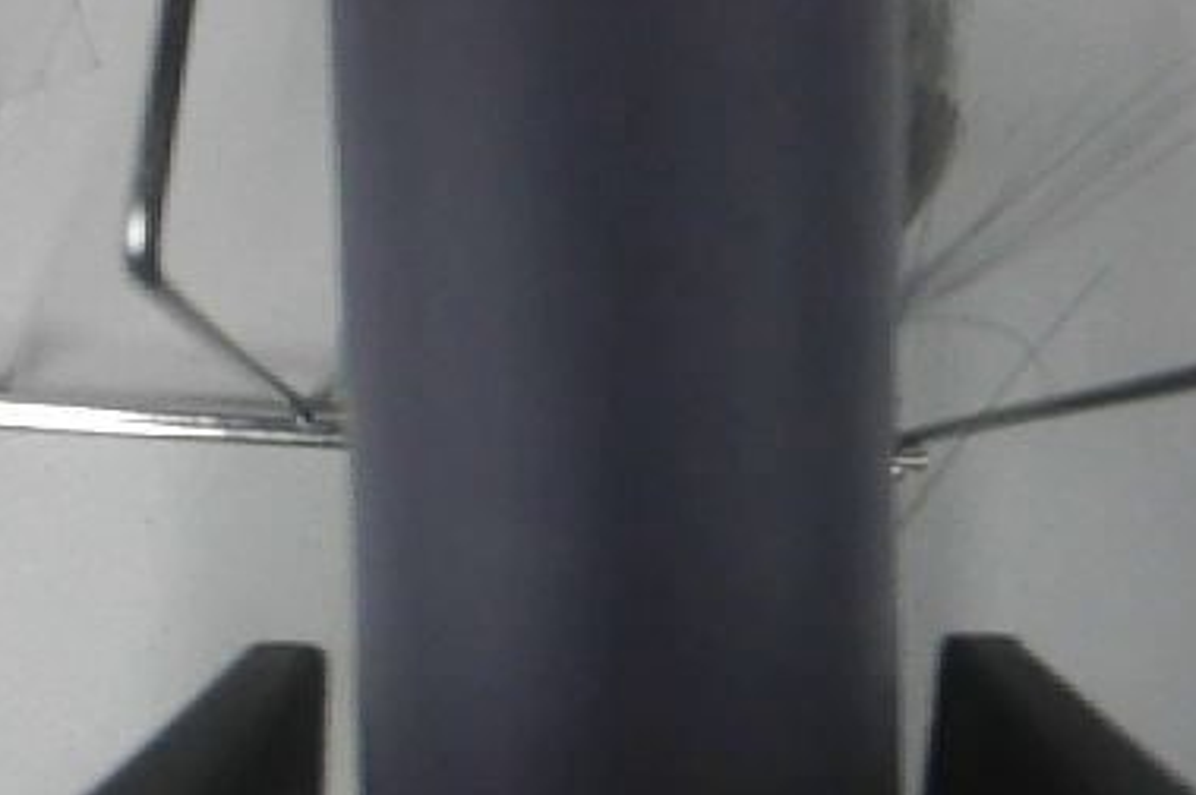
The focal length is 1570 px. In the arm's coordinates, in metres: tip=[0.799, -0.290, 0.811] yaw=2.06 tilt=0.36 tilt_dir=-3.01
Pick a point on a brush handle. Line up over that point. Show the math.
Brush handle: at (610, 433)
Spot straight below the gripper: (628, 753)
Offset right in the image ~ -0.004 m
Offset up in the image ~ 0.026 m
Image right, in the arm's axes = (cos(yaw), sin(yaw)) = (cos(2.06), sin(2.06)) = (-0.470, 0.883)
Image up, in the arm's axes = (-sin(yaw), cos(yaw)) = (-0.883, -0.470)
Move = offset right * image right + offset up * image up = -0.004 * (-0.470, 0.883) + 0.026 * (-0.883, -0.470) = (-0.021, -0.016) m
Goal = tip + move = (0.799, -0.290) + (-0.021, -0.016) = (0.778, -0.306) m
Length of the move = sqrt((-0.021)**2 + (-0.016)**2) = 0.026 m
Lined up before the move (within 0.02 m)? 0.026 >= 0.02, so no
